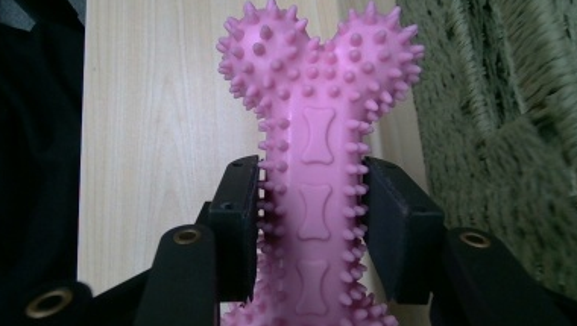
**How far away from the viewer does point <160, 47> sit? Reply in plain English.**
The scene depth at point <160, 47> is 9.9 inches.

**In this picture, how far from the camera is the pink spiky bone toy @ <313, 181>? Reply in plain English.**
The distance between the camera and the pink spiky bone toy @ <313, 181> comes out to 3.2 inches.

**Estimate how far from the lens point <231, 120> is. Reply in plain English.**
The camera sees point <231, 120> at a depth of 9.3 inches.

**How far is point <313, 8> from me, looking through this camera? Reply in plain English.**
From the viewpoint of this photo, point <313, 8> is 9.7 inches away.

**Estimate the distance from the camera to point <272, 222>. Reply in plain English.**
In this image, the depth of point <272, 222> is roughly 3.3 inches.

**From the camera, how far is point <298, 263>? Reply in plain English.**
From where the picture was taken, point <298, 263> is about 3.1 inches away.

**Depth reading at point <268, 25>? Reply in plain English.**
The depth of point <268, 25> is 3.2 inches.

